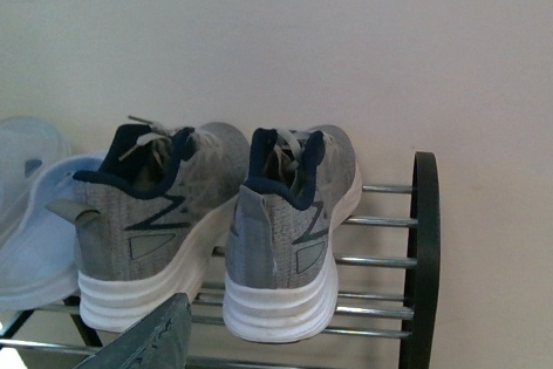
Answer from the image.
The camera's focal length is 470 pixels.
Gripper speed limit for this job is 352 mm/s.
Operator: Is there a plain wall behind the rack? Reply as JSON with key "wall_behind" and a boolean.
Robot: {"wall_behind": true}
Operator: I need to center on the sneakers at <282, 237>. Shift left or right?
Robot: Measured against the claw, the sneakers at <282, 237> lies left.
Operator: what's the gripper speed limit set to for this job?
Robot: The gripper speed limit is 352 mm/s.
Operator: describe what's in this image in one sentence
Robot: A pair of grey sneakers with white soles sits on a metal-barred rack next to some pale blue-white footwear, against a plain light wall.
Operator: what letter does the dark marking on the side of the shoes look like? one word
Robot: N
